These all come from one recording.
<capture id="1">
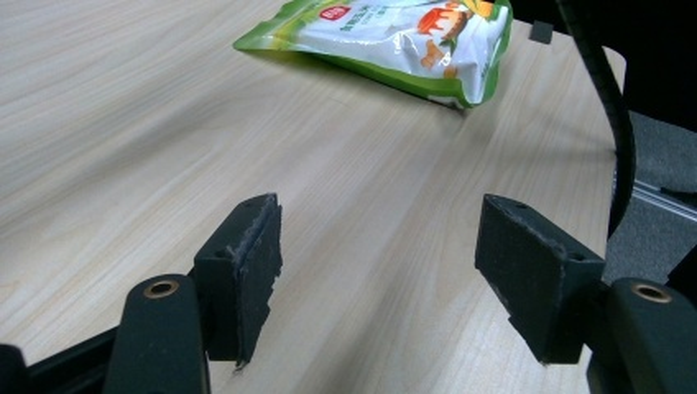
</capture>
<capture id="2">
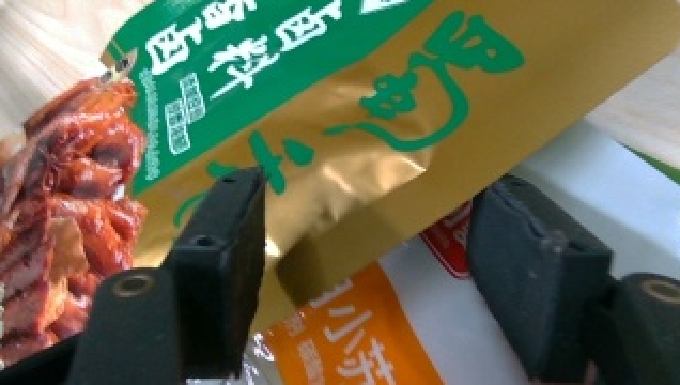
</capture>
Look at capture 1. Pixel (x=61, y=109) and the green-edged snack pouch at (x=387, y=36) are 0.231 meters apart.
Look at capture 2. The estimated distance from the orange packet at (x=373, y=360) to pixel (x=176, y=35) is 0.140 meters.
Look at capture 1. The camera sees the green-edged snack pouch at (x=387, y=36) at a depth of 0.268 meters.
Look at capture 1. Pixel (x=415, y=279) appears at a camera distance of 0.177 meters.
